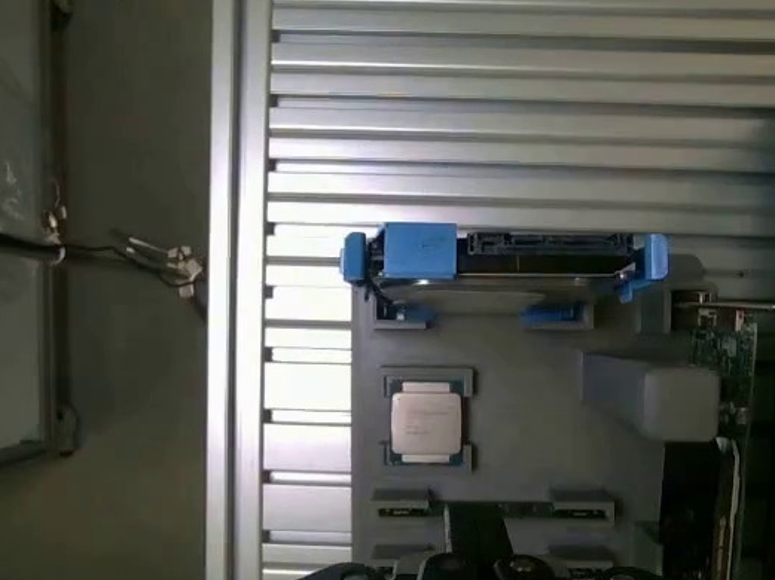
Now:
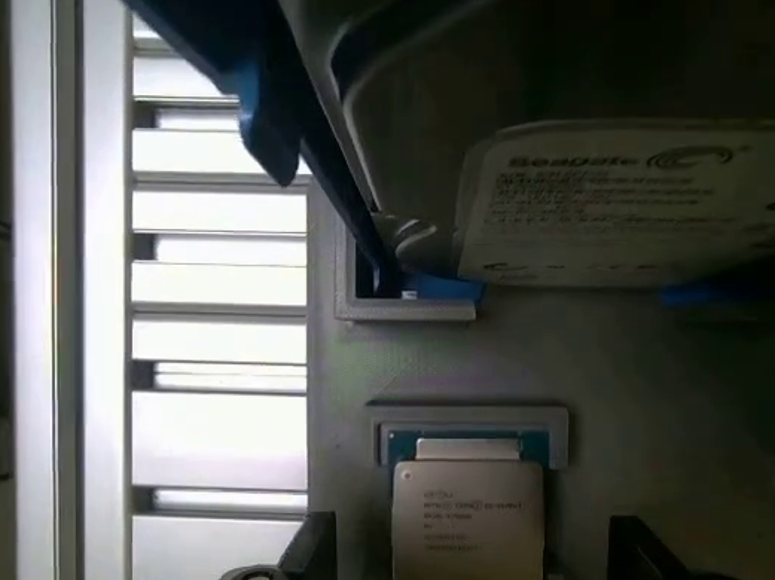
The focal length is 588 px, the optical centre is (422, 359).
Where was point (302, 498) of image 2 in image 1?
[348, 415]
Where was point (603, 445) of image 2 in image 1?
[491, 387]
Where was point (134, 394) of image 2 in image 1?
[265, 364]
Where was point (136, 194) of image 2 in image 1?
[267, 267]
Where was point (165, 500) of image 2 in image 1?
[280, 416]
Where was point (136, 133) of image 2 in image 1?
[267, 237]
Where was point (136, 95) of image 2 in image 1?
[268, 219]
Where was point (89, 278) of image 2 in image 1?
[244, 307]
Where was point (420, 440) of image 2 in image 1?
[404, 383]
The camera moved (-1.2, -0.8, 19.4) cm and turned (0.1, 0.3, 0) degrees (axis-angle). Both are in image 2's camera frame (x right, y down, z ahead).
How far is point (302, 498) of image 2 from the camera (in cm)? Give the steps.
In image 1: (348, 415)
Lens distortion: small
With the camera's turn undone = (348, 415) rotated by (-0.1, -0.3, 0) degrees = (345, 416)
Parallax in y = 416 - 498 = -82 px
Pixels from centre = 416 - 359 = 57 px
Depth = (focal length * move down - pixels from centre * move ahead) / parallax = (588 * (-0.8) - 57 * 19.4) / (-82) = (-470.4 - 1105.8) / (-82) = -1576.2 / (-82) = 19.2 cm
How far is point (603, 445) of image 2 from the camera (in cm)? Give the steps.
In image 1: (491, 387)
Lens distortion: small
With the camera's turn undone = (491, 387) rotated by (-0.1, -0.3, 0) degrees = (488, 388)
Parallax in x = 488 - 603 = -115 px
Pixels from centre = 488 - 422 = 66 px
Depth = (focal length * move right - pixels from centre * move ahead) / parallax = (588 * (-1.2) - 66 * 19.4) / (-115) = (-705.6 - 1280.4) / (-115) = -1986 / (-115) = 17.3 cm
